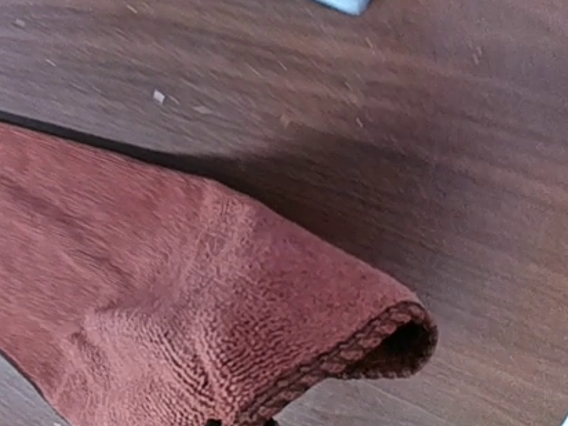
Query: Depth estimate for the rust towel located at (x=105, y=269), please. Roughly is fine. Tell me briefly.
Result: Depth: 22 centimeters.
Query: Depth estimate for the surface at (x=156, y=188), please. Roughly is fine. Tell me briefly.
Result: Depth: 21 centimeters.
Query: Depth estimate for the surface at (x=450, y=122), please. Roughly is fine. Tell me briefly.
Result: Depth: 19 centimeters.
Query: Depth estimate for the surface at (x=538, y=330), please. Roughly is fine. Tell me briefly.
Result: Depth: 19 centimeters.
